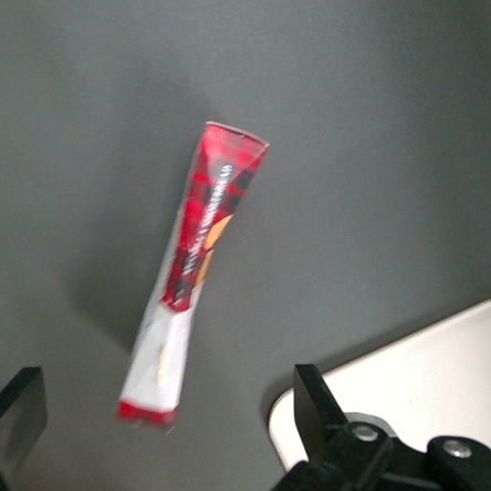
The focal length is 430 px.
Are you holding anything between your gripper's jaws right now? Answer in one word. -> No
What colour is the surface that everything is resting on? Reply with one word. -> Grey
What is the tray near (x=435, y=387)'s position relative to the fingertips, in the tool frame? -> 24.4 centimetres to the right, 13.6 centimetres down, 22.6 centimetres forward
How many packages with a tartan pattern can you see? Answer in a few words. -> Just one
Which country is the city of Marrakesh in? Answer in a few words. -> Morocco
how far do I still have to push forward to be even with the box near (x=201, y=240) -> ~10.7 centimetres
Which way and how far, horizontally and vertically, to line the fingers up with the box near (x=201, y=240)? -> 1.5 centimetres to the right, 3.1 centimetres up
